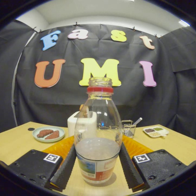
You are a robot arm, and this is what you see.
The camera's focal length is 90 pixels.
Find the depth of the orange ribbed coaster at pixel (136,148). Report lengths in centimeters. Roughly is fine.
Maybe 8 centimeters.

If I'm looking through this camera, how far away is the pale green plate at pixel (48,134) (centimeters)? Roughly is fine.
41 centimeters from the camera.

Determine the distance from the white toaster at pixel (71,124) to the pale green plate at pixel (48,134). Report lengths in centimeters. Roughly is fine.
Looks like 25 centimeters.

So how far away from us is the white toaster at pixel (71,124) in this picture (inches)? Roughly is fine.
12 inches or so.

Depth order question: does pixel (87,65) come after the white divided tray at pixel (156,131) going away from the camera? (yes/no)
yes

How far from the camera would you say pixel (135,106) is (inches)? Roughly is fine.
The depth is 27 inches.

